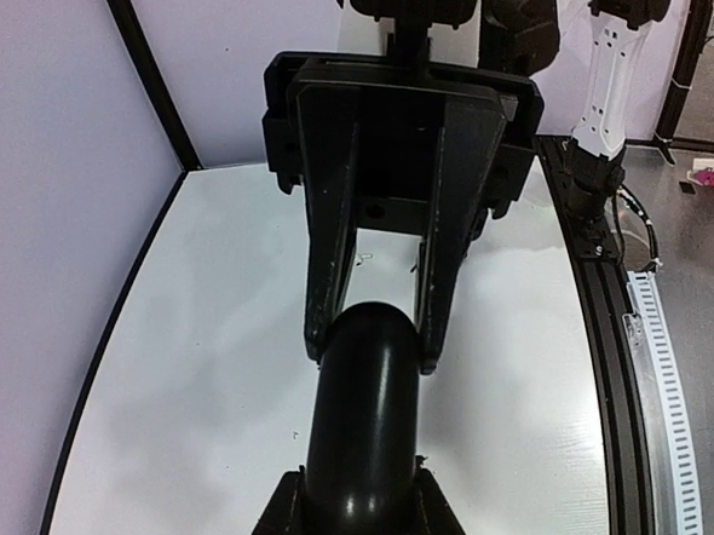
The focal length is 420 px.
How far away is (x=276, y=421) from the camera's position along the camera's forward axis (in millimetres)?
472

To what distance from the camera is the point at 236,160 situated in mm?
867

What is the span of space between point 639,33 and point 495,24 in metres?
0.278

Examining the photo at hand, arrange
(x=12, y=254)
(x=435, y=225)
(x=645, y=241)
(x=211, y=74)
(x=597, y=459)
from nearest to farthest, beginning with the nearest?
1. (x=435, y=225)
2. (x=597, y=459)
3. (x=12, y=254)
4. (x=645, y=241)
5. (x=211, y=74)

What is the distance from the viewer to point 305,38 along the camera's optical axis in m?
0.635

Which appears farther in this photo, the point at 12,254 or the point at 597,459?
the point at 12,254

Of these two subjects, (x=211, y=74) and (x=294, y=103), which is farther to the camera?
(x=211, y=74)

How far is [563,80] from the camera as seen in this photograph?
64.3 centimetres

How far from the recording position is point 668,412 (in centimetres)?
39.2

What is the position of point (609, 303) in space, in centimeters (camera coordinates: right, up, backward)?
(34.9, -4.9, -50.0)

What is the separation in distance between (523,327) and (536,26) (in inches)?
15.20

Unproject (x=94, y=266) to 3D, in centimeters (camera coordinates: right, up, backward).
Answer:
(-43.7, 0.1, -59.9)

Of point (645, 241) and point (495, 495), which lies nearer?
point (495, 495)

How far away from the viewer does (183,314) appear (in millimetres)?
593

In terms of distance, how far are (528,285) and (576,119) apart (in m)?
0.403

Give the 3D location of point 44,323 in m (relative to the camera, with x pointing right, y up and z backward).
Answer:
(-0.455, -0.082, -0.481)

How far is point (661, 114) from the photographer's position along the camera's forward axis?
0.637 meters

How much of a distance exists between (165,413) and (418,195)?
49.6cm

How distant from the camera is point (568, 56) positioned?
603 mm

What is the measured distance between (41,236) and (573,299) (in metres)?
0.758

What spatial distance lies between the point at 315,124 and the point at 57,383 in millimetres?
619

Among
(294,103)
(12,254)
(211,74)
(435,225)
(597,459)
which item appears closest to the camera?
(435,225)

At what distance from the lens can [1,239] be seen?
1.327ft
